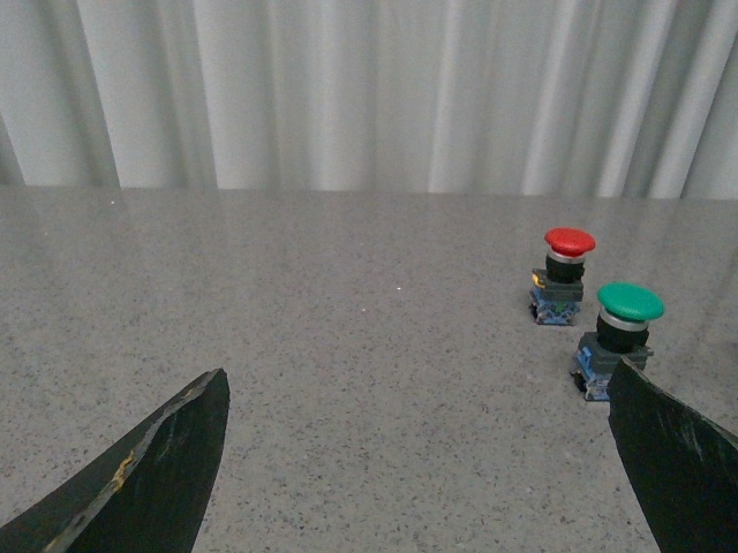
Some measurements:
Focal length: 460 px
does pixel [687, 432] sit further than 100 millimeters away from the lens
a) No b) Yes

a

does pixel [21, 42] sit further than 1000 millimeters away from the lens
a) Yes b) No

b

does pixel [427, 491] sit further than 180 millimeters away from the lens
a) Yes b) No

a

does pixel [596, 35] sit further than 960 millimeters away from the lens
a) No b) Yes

a

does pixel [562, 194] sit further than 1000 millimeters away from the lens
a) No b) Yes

a

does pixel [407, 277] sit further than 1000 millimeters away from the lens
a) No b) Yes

a

